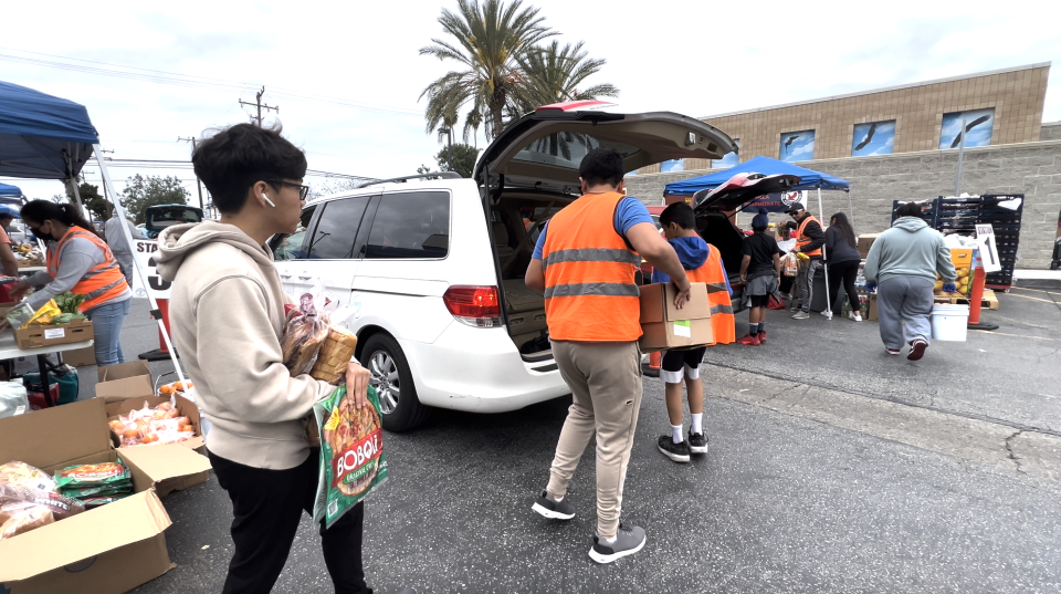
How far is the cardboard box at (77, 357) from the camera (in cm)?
572.7
